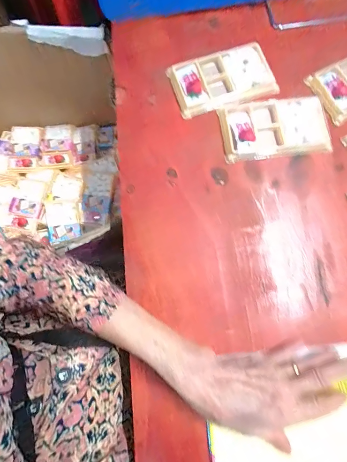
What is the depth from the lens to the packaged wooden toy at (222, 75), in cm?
36.6
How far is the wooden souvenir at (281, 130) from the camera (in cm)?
34.9
